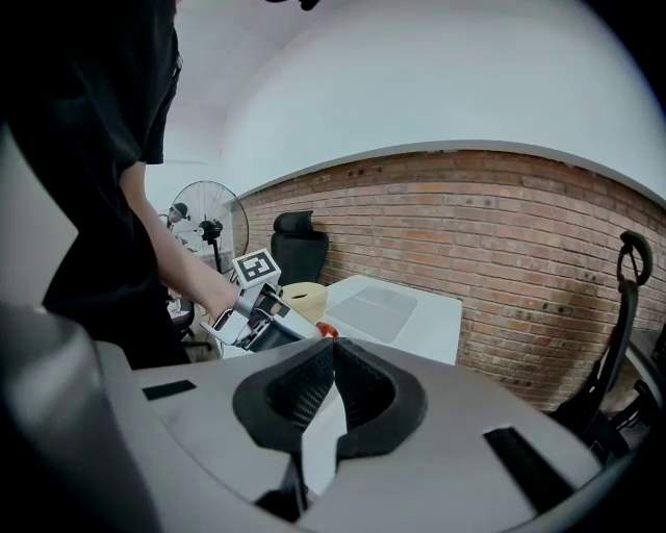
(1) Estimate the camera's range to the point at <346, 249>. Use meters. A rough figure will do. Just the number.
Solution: 1.04
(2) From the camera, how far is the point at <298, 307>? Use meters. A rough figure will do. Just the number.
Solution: 0.48
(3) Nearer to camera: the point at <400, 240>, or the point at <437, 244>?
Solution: point at <437, 244>
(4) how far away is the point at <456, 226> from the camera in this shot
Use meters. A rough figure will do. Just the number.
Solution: 0.62
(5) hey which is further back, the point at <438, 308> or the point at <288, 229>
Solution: point at <288, 229>
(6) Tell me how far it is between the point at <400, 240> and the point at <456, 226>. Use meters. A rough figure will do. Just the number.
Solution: 0.29
